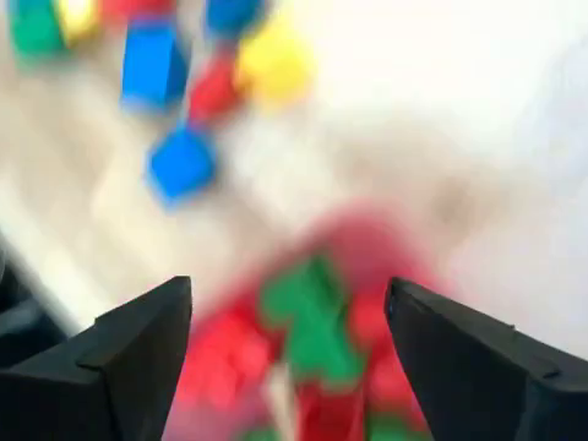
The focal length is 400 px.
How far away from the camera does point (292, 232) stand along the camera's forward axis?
0.23m

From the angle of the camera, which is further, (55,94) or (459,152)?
(55,94)

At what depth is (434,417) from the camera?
8.7 cm

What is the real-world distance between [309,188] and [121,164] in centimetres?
12.7

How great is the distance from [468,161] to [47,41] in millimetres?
247

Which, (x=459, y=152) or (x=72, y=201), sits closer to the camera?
(x=459, y=152)

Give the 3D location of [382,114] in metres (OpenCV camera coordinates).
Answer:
(0.044, -0.053, 0.203)

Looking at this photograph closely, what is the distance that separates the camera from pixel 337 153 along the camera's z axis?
213 millimetres

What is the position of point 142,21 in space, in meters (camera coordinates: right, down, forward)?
(-0.083, -0.110, 0.210)

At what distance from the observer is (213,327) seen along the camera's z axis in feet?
0.72

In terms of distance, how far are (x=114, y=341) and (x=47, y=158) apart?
260mm

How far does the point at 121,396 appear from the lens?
60 millimetres

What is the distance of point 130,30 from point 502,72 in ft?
0.62

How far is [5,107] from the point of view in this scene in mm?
270

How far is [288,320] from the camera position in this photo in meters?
0.21

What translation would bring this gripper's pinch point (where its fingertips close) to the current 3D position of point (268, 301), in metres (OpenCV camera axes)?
(-0.013, 0.024, 0.099)

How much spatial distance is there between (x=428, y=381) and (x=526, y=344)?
0.079 feet

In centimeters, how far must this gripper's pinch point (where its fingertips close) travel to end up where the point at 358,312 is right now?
10.1

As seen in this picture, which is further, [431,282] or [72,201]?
[72,201]

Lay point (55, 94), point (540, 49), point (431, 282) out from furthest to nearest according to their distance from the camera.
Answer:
point (55, 94) → point (431, 282) → point (540, 49)

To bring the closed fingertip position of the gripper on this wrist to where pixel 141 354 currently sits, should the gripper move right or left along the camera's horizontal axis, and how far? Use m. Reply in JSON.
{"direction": "left", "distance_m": 0.026}

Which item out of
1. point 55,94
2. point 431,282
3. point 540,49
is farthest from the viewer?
point 55,94

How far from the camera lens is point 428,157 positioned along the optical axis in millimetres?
202

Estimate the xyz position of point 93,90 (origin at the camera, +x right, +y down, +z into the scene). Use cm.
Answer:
(-13.1, -8.5, 24.5)

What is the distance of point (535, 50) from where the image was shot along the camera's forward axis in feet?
0.59

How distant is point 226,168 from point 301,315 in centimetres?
9.5

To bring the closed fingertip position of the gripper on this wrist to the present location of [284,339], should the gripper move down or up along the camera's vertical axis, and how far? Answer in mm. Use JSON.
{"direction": "down", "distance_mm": 45}
